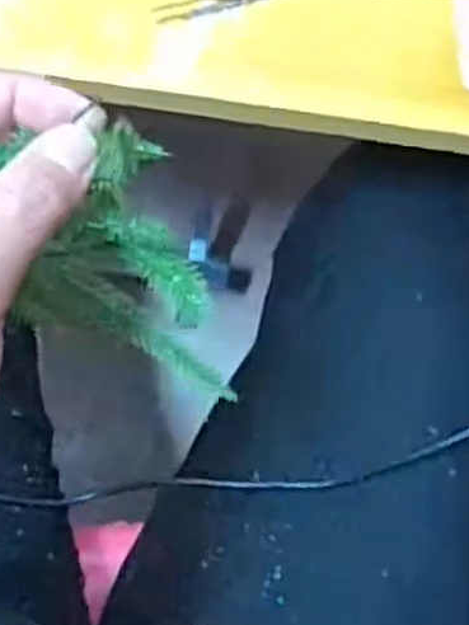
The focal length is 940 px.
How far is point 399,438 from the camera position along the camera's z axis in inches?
17.62

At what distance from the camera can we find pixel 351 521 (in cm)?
43.5

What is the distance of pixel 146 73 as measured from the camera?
1.427 feet

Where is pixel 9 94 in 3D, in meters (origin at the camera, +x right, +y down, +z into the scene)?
(-0.058, -0.056, 0.236)

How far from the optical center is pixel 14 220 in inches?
8.52

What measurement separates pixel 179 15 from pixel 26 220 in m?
0.267

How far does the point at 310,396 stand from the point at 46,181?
279 millimetres

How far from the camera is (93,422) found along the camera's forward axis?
902 millimetres

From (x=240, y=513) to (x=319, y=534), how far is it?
1.59 inches

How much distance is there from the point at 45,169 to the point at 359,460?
0.266m

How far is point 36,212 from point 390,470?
0.268 m

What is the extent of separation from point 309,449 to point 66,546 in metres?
0.135

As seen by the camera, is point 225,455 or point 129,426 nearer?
point 225,455

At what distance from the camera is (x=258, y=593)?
1.410 feet

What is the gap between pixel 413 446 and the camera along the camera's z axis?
1.452 ft

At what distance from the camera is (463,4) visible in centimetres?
48.0

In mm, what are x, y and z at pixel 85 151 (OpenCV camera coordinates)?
(-38, -41, 238)

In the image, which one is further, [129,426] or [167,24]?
[129,426]

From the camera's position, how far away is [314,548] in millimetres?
434

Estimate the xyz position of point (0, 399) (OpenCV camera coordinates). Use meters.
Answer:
(-0.126, 0.047, 0.497)
